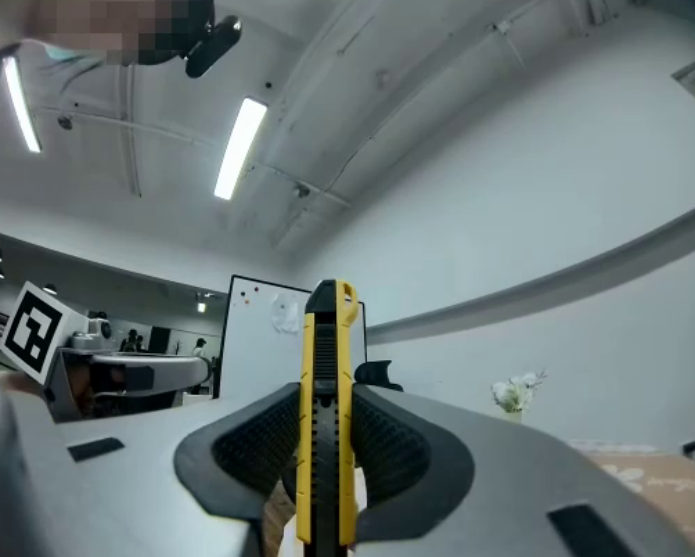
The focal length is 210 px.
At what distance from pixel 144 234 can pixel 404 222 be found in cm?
355.3

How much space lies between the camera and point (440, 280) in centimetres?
144.3

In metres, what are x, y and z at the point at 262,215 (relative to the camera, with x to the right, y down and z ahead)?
(-1.333, -1.008, 3.068)

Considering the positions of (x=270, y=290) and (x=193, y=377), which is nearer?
(x=193, y=377)

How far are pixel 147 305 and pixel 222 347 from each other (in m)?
4.897

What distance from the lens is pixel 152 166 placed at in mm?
1973

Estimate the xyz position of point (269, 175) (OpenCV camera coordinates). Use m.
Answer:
(-0.974, -1.322, 2.394)

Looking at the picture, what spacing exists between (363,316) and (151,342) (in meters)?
5.213

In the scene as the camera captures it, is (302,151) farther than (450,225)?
Yes

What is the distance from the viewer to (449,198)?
59.64 inches

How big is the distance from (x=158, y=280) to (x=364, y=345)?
2.965 m

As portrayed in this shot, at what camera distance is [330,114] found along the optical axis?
1.791 metres

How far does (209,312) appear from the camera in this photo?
4660 millimetres

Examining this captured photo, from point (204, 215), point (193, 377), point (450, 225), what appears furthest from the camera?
point (204, 215)

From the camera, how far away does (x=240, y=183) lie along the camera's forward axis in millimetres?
2374

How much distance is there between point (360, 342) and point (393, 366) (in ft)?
1.207

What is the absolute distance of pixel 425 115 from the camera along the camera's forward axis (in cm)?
161.1

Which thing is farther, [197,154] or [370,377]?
[197,154]

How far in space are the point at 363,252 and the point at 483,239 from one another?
122.7 cm

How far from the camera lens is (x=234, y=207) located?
2726 millimetres

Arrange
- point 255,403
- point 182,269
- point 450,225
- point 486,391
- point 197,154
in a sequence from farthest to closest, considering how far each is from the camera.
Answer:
point 182,269
point 197,154
point 450,225
point 486,391
point 255,403

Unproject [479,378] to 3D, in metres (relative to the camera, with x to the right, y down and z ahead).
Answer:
(0.874, 0.645, 1.172)

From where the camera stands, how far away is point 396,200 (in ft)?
6.542
